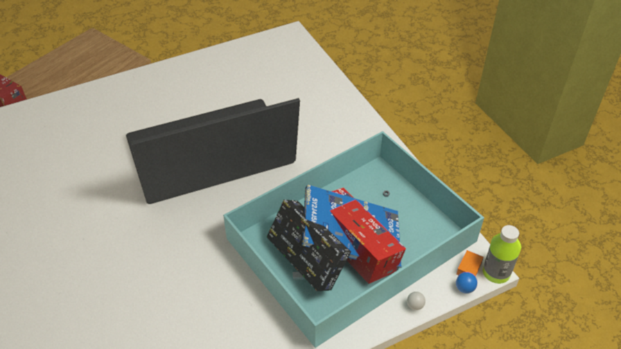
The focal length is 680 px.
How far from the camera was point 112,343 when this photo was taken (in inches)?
47.24

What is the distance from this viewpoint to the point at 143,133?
1.553 meters

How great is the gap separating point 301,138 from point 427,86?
4.809 feet

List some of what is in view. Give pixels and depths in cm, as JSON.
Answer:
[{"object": "laptop", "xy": [214, 147], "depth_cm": 134.6}, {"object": "ball", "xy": [416, 300], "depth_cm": 122.2}, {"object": "box", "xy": [368, 240], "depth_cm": 125.7}]

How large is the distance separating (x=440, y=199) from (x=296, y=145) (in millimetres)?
322

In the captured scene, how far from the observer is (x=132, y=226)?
4.531ft

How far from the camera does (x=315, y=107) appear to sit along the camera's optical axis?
1.630 meters

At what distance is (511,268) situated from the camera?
125.3cm

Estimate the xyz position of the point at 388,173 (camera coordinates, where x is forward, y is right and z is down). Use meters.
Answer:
(1.477, 0.170, -0.002)

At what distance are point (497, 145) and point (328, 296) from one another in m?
1.584

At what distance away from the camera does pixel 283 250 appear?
129.3cm

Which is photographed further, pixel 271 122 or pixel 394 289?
pixel 271 122

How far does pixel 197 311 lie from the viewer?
124.5 centimetres

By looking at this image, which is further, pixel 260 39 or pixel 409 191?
pixel 260 39

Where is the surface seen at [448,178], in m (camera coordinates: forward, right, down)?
(2.527, 0.515, 0.014)

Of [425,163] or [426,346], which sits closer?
[426,346]

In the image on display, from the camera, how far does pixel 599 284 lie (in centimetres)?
220.5

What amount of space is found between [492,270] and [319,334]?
1.149 feet
